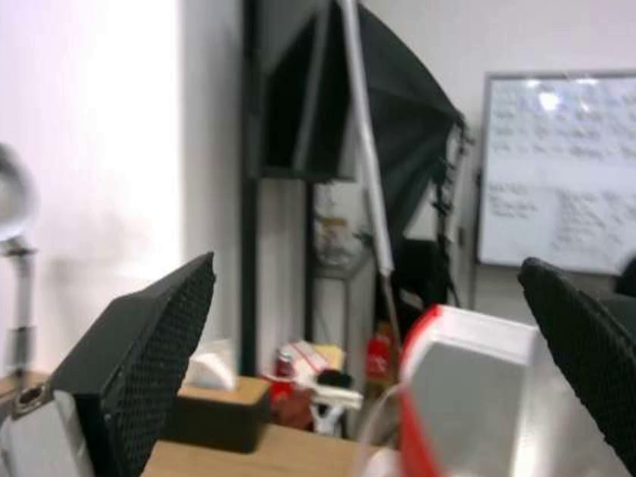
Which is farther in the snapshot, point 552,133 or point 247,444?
point 552,133

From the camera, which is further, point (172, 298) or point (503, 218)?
point (503, 218)

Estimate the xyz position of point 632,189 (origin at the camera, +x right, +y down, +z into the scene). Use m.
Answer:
(1.826, -0.216, 2.039)

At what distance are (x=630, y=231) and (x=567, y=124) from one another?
1.961ft

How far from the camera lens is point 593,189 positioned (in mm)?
2090

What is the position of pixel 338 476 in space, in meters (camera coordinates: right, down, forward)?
(0.035, 0.294, 0.598)

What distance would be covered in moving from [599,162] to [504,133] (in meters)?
0.543

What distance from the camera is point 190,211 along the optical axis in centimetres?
82.0

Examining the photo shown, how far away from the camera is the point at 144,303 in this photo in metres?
0.090

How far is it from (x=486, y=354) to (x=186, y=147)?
66.3 cm

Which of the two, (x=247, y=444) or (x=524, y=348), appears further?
(x=247, y=444)

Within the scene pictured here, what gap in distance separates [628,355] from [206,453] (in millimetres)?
677

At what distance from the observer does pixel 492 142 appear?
7.280 feet

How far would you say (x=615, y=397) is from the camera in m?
0.079

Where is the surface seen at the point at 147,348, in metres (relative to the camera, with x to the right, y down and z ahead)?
(-0.037, 0.018, 0.080)

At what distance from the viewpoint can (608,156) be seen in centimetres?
205.7

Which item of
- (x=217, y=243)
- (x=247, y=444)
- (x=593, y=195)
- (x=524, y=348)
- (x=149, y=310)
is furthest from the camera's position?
(x=593, y=195)

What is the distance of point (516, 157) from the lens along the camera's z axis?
2.187 m

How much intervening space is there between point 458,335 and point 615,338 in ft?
1.020

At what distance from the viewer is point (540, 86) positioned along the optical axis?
6.977 ft

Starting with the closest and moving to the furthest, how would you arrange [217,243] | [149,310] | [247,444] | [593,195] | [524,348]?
[149,310], [524,348], [247,444], [217,243], [593,195]

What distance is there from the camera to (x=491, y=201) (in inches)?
88.68
